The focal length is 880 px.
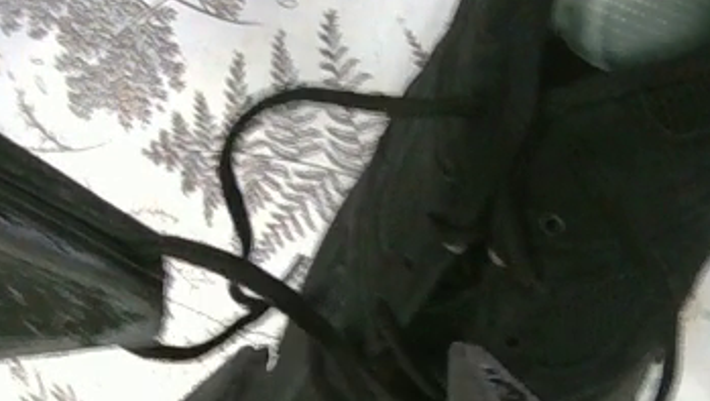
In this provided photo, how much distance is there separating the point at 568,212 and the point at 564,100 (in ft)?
0.072

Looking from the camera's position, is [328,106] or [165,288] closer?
[165,288]

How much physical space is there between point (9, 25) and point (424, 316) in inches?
9.40

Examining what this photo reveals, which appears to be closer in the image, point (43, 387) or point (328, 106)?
point (328, 106)

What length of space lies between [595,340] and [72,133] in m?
0.231

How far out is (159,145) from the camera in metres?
0.326

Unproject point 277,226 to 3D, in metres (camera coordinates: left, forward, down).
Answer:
(0.027, 0.305, 0.009)

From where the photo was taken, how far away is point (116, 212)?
0.150 meters

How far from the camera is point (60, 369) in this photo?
34.6 cm

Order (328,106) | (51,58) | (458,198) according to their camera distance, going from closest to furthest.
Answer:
(458,198), (328,106), (51,58)

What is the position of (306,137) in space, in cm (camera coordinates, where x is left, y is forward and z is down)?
(1.7, 30.0, -2.1)

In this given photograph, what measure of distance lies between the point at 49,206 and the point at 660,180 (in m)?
0.109

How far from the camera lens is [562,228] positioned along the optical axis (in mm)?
173

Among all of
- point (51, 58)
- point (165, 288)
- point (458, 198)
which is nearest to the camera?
point (165, 288)

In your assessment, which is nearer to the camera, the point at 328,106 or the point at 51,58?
the point at 328,106

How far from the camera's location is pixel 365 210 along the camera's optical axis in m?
0.224

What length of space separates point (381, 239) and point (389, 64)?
9.5 centimetres

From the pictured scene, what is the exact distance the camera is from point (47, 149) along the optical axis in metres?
0.348

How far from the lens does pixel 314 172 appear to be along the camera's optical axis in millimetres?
300

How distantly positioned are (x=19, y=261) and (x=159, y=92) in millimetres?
198

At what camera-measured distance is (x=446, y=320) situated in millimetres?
195

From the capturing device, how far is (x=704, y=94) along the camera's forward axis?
0.532ft

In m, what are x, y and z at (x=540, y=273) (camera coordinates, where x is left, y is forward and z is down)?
(-0.037, 0.177, 0.015)
